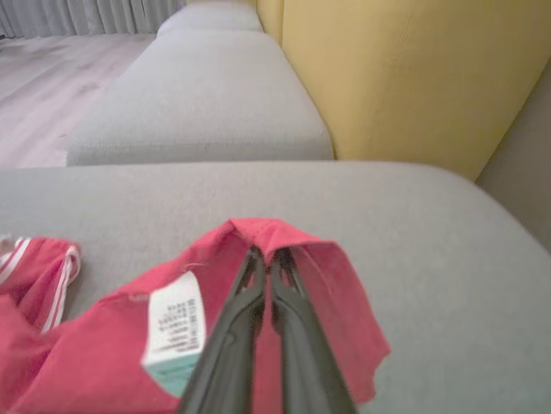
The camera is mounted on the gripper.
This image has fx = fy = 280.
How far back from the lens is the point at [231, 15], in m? 1.903 m
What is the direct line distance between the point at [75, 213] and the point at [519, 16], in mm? 668 mm
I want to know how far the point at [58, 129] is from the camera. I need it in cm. 132.5 cm
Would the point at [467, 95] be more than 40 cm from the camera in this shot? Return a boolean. true
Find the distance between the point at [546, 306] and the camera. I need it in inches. 10.5 in
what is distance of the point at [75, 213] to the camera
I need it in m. 0.314 m
